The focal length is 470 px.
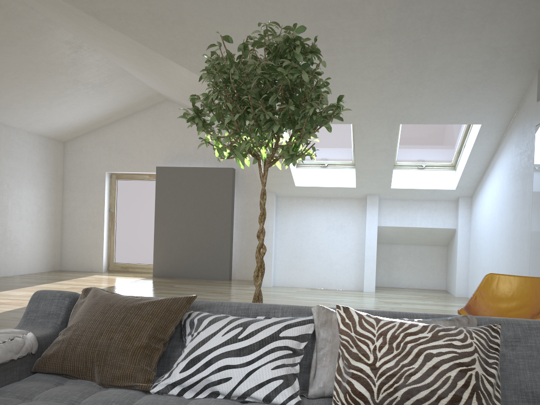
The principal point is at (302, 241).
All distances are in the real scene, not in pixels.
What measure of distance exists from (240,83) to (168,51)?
3341 millimetres

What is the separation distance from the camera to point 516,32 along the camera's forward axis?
463 cm

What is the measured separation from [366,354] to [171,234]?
8.47 meters

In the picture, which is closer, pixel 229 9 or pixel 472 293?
pixel 229 9

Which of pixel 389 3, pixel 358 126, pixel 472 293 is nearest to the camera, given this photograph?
pixel 389 3

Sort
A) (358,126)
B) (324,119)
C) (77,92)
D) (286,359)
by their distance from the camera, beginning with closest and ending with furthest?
(286,359) → (324,119) → (358,126) → (77,92)

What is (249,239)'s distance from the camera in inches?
376

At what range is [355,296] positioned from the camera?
25.1 ft

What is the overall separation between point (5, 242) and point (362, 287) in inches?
259

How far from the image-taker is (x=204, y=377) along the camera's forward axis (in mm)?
1601

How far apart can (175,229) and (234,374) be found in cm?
822

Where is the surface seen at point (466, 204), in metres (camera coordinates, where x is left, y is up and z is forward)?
(-2.79, 0.62, 7.97)

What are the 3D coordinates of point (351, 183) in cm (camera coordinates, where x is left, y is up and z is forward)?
(-84, 100, 802)

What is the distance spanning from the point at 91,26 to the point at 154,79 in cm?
230

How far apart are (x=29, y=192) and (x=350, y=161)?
628 cm

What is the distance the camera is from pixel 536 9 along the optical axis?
4.36 meters

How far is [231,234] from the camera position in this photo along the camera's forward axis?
934 centimetres

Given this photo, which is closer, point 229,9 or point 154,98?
point 229,9

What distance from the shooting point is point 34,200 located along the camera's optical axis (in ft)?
30.5

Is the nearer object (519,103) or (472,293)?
(519,103)

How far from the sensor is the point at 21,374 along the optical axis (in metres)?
1.78

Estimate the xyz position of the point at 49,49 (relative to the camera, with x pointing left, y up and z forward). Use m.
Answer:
(3.67, 2.78, 6.78)

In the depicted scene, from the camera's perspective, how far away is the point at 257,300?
2404 millimetres
